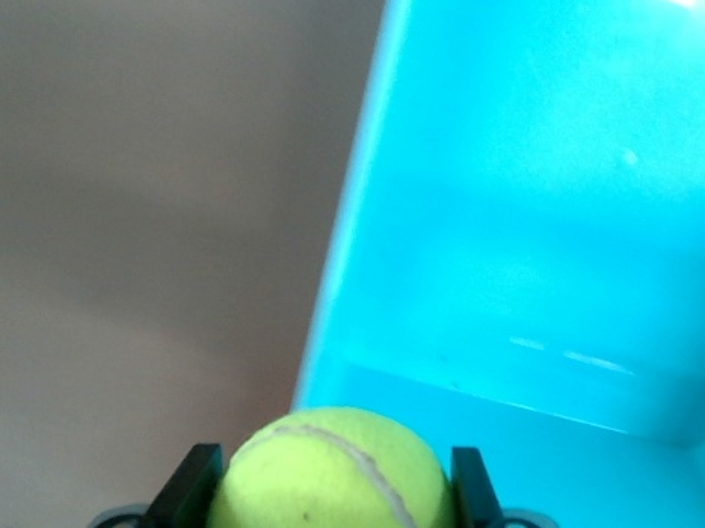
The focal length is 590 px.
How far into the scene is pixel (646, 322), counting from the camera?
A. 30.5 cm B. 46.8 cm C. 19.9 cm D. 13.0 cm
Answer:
A.
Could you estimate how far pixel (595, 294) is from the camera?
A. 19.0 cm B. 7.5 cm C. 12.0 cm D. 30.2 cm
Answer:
D.
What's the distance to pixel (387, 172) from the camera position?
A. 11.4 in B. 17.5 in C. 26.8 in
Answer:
A.
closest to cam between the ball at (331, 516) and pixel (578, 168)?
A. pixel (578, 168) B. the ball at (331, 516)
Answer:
B.
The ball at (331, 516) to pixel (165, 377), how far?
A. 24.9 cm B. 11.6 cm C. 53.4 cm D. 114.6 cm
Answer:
A.
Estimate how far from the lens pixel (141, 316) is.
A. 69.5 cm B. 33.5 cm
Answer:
B.
